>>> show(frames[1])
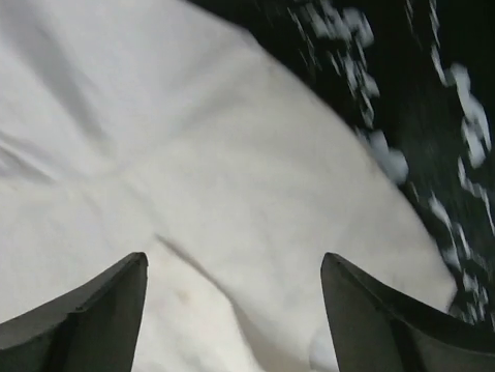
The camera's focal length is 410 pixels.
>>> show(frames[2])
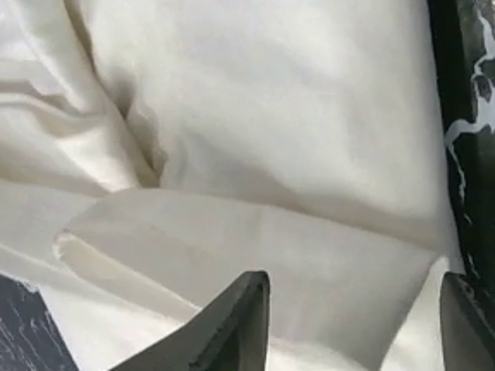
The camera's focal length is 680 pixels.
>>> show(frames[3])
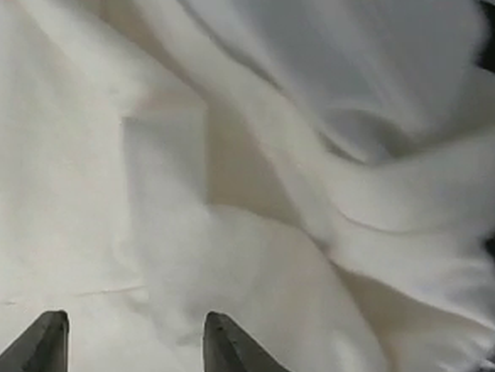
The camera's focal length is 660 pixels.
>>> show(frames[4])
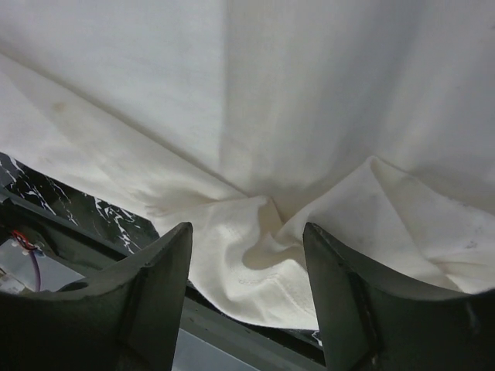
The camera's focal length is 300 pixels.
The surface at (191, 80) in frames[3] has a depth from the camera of 0.223 m.
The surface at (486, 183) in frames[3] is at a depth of 0.179 m.
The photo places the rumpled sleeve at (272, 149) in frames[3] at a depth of 0.220 m.
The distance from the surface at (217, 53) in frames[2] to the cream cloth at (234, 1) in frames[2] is 0.020 m.
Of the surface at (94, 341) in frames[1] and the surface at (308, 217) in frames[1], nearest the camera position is the surface at (94, 341) in frames[1].
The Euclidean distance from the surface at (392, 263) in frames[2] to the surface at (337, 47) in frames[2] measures 0.056 m.
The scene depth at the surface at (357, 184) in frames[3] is 0.180 m.
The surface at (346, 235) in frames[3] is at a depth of 0.195 m.
